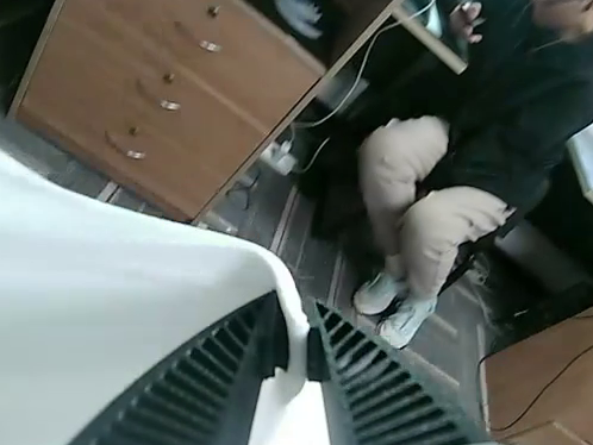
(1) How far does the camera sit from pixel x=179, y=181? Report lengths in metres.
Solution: 1.44 meters
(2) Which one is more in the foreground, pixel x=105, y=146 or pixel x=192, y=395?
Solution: pixel x=192, y=395
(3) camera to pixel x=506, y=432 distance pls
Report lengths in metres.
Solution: 1.59 meters
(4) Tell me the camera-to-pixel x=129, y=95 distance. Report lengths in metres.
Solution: 1.31 meters
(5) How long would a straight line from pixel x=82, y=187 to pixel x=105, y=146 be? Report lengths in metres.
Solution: 0.12 meters
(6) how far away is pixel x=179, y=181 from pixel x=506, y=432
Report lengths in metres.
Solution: 1.21 meters
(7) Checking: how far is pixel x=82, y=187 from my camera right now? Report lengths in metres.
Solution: 1.41 meters
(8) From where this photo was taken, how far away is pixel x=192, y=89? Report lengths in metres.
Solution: 1.27 meters
